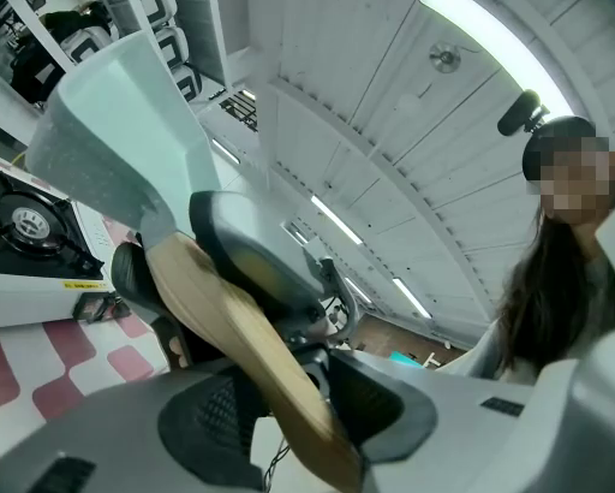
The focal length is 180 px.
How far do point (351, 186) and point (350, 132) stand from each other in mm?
964

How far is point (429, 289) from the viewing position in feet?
10.21

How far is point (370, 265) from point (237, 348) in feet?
14.40

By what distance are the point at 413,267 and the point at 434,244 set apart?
2.909ft

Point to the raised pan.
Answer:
(114,126)

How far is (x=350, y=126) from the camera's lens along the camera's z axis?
6.510 ft

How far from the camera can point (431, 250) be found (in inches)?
95.78

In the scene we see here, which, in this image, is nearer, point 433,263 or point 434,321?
point 433,263

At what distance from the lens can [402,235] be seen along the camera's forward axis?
273.3 centimetres

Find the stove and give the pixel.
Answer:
[12, 238]

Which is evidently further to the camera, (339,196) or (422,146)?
(339,196)

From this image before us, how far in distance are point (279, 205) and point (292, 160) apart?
159.3 centimetres

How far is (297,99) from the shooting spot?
197.6 centimetres

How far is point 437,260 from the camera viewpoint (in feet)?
8.02

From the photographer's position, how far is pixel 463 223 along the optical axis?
5.750 ft

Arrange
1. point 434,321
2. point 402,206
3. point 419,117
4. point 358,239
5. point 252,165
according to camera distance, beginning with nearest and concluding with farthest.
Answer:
point 419,117 < point 402,206 < point 358,239 < point 434,321 < point 252,165

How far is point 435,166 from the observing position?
1.59 m

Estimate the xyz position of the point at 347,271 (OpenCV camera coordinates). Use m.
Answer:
(1.187, 0.715, 5.238)

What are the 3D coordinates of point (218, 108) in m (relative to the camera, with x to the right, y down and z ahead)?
(-2.250, -3.622, 3.864)
